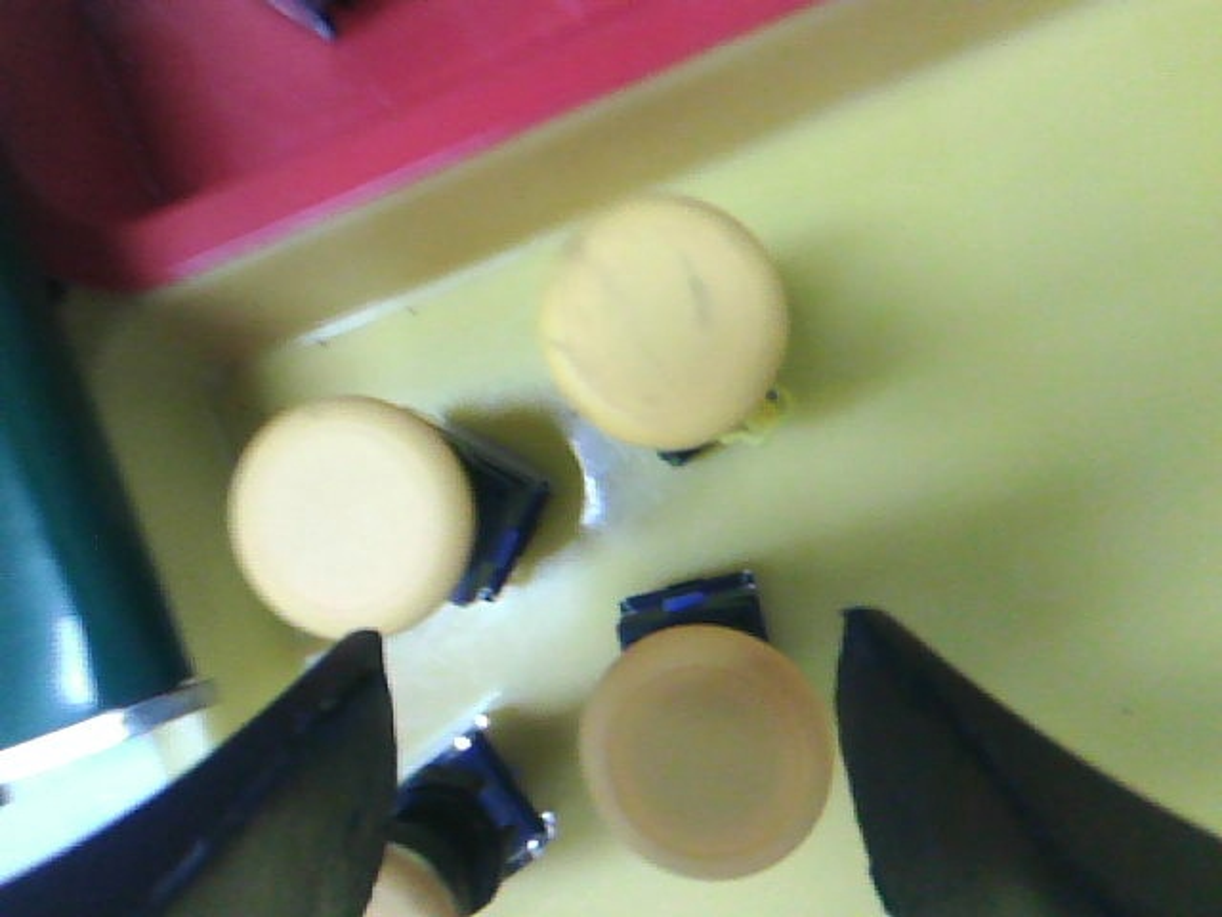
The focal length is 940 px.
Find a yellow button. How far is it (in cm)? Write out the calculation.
Location: (350, 495)
Edges: (230, 517), (474, 517)
Size in pixels = 474 − 230 = 244 px
Actual size ≈ 3.8 cm
Distance = focal length × actual size / size in pixels = 940 × 3.8 / 244 = 14.6 cm
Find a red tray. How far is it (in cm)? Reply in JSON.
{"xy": [180, 132], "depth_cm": 22.9}
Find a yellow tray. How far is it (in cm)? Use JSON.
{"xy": [978, 182], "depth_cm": 20.9}
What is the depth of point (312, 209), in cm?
19.4
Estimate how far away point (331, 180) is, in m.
0.193
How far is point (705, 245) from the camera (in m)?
0.142
